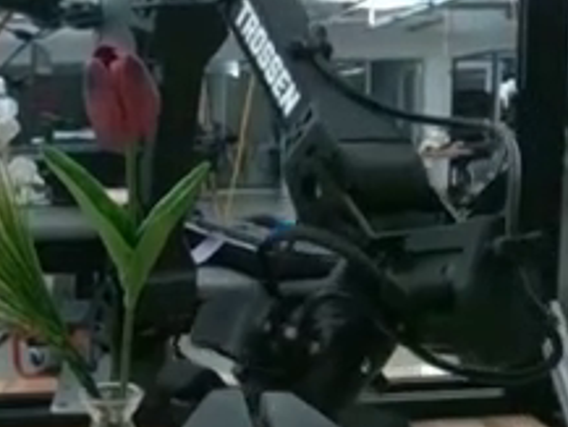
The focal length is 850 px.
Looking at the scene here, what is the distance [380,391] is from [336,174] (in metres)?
0.377

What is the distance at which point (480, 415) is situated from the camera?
79.9cm

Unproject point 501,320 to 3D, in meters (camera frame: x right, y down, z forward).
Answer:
(0.109, 0.056, 0.448)

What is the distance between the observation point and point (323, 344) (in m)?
0.455

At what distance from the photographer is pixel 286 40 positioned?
55.7cm

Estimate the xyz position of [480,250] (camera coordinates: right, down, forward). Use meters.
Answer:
(0.098, 0.020, 0.447)

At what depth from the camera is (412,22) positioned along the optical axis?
4.364 m

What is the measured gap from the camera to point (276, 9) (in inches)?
22.67

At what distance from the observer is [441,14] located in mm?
4370

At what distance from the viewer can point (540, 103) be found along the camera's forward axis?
0.779 metres

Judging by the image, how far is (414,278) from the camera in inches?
18.16

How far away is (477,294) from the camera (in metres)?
0.441

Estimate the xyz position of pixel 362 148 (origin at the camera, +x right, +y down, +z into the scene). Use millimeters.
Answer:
(43, -37, 501)
